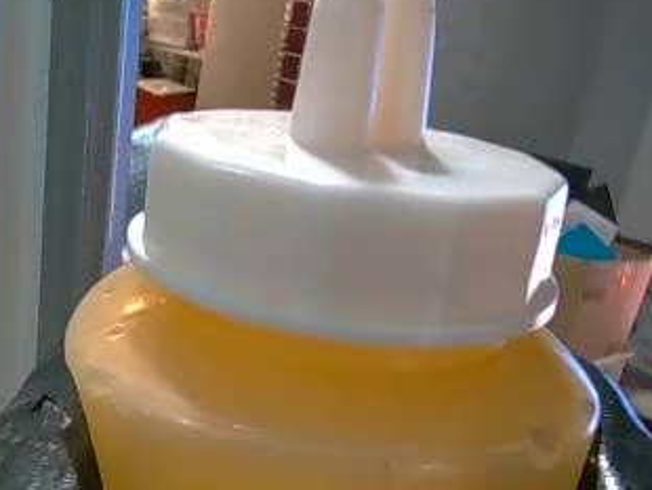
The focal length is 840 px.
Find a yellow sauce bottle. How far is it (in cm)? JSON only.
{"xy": [341, 423], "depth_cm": 6.1}
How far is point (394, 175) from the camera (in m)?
0.06
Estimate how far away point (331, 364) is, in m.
0.06
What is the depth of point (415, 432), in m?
0.06
